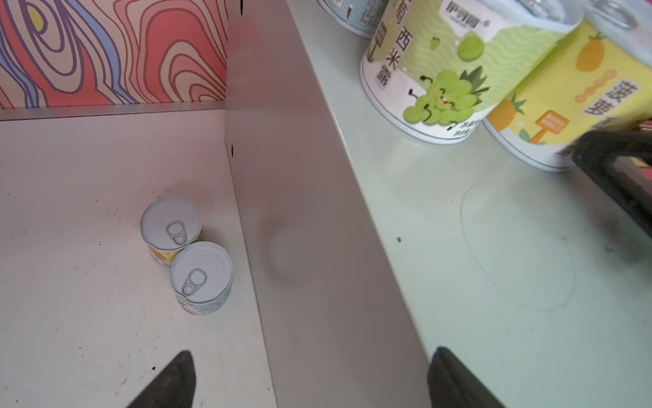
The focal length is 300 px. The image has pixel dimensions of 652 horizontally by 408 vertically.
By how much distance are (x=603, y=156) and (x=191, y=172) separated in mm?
495

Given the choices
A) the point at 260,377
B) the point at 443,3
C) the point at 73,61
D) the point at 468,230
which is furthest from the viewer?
the point at 73,61

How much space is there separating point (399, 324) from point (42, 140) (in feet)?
1.917

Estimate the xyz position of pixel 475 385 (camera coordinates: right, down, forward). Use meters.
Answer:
(0.038, 0.043, 0.080)

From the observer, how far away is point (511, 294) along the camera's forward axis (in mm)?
131

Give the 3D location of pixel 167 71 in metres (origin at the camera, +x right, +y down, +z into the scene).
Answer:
(-0.282, -0.220, 0.513)

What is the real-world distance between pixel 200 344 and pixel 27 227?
27.6cm

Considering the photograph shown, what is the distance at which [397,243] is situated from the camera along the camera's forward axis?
0.124 meters

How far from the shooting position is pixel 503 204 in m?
0.155

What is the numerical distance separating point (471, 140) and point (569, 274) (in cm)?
7.6

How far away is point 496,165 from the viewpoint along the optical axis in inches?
6.62

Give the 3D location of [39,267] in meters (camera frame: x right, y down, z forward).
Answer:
(-0.368, 0.076, 0.367)

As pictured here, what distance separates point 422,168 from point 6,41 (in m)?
0.582

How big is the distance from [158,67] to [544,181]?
0.567 m

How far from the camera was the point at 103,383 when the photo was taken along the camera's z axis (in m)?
0.338

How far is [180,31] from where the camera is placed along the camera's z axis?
1.541ft

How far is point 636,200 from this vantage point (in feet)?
0.480

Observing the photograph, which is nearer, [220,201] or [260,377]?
[260,377]

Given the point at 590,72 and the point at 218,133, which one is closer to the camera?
the point at 590,72

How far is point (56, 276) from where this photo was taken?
36.9 cm

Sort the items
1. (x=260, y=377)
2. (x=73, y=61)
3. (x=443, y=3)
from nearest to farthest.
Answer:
(x=443, y=3), (x=260, y=377), (x=73, y=61)

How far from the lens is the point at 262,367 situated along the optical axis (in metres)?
0.396

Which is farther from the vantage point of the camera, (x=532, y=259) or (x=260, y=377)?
(x=260, y=377)
